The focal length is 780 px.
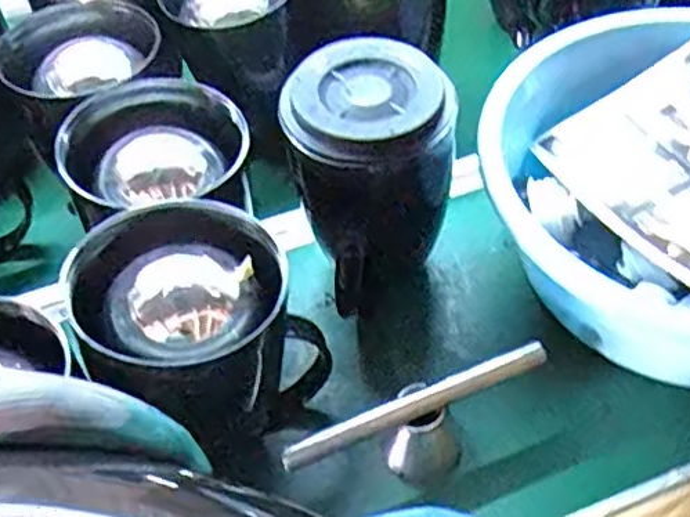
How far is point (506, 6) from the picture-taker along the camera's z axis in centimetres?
89.3

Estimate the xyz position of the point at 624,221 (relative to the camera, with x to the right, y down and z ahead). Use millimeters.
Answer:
(224, -29, 612)

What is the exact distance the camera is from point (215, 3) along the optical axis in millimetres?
716

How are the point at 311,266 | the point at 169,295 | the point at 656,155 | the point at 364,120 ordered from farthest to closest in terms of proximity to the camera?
the point at 311,266 → the point at 656,155 → the point at 364,120 → the point at 169,295

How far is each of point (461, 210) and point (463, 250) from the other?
0.043m

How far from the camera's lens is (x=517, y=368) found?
0.564m

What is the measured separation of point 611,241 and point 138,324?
1.322 feet

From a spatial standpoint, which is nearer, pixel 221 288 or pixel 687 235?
pixel 221 288

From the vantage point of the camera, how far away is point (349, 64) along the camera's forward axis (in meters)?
0.577

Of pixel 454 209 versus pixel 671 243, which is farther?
pixel 454 209

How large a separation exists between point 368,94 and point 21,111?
11.54 inches

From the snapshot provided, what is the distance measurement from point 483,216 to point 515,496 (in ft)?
0.857

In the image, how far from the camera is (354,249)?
0.593 metres

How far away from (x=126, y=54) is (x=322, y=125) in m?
0.231

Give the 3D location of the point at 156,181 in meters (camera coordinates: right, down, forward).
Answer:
(-0.138, -0.056, 0.578)

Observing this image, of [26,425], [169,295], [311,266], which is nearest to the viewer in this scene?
[26,425]

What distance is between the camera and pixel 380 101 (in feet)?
1.826

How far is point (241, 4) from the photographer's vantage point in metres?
0.721

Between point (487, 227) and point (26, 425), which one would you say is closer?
point (26, 425)

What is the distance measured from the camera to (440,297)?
0.678m

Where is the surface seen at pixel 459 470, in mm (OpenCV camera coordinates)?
(86, 159, 577)

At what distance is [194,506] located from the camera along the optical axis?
0.793 ft

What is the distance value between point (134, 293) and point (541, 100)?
394 mm
